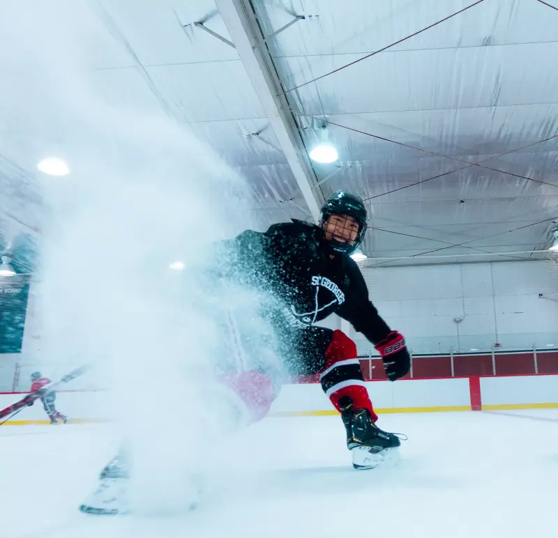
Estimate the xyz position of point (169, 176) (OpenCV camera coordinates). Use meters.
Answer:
(-0.89, -0.75, 3.78)

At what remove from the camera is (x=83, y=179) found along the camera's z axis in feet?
7.60

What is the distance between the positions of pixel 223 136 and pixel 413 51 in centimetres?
235

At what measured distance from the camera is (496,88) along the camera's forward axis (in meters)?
4.65

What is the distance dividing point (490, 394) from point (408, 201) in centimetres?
310

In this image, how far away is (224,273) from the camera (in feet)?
5.17

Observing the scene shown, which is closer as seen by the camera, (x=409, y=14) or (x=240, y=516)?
(x=240, y=516)

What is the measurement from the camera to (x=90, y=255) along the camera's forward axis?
176 cm

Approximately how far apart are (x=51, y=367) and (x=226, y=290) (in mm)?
5987

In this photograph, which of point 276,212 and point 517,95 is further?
point 276,212

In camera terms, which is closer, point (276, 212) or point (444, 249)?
point (276, 212)

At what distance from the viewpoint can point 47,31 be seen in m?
2.65

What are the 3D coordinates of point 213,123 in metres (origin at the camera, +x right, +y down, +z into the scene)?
(-0.74, -1.65, 5.23)

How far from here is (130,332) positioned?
1.47 meters

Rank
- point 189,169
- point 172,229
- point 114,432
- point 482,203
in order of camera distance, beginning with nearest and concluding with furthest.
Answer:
point 114,432, point 172,229, point 189,169, point 482,203

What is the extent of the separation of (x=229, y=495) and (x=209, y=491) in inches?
2.0

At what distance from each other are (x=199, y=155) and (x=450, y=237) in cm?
546

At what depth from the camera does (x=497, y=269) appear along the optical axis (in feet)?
35.6

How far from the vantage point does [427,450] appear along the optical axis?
80.6 inches

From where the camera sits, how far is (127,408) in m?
1.31

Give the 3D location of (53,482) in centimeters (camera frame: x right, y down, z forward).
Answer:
(-70, 66, 143)

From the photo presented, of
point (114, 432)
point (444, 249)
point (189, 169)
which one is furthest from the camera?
point (444, 249)

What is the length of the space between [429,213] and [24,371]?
7.27m
